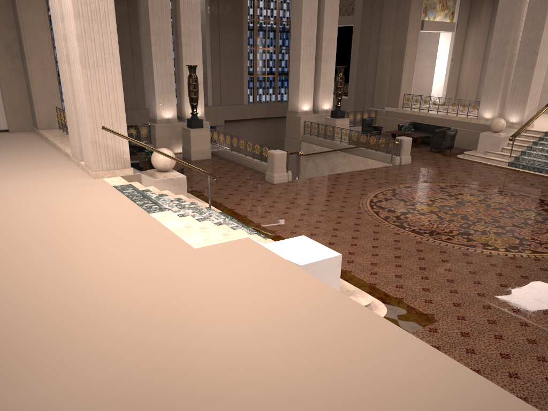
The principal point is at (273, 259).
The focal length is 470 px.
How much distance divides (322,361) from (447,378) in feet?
3.06

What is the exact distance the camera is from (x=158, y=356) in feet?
12.2

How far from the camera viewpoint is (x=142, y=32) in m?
20.6

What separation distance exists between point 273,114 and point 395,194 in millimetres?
15223

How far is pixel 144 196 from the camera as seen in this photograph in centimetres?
779

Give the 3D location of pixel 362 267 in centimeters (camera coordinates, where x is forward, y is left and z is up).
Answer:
(770, -144, -13)

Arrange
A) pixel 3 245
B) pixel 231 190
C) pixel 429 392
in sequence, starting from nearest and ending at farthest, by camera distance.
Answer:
pixel 429 392 < pixel 3 245 < pixel 231 190

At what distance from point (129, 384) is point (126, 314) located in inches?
40.2

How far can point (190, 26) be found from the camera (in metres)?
15.1

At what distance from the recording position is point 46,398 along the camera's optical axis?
10.6 ft

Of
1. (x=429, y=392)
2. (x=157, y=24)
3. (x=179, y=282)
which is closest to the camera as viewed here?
(x=429, y=392)

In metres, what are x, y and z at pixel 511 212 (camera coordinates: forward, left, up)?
(10.62, -5.35, 1.06)

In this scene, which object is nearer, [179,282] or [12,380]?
[12,380]

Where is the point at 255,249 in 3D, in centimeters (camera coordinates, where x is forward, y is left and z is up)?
(578, 23, 13)

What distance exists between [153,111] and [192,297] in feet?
41.3

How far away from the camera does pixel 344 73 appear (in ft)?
92.6

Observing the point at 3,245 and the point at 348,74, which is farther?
the point at 348,74

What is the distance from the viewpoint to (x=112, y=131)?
26.3 feet

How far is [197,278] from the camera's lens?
501cm

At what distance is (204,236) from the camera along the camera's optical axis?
6.13 meters

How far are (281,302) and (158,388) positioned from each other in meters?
1.58

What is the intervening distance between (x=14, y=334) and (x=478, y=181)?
1247 centimetres

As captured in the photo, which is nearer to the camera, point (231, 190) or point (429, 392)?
point (429, 392)
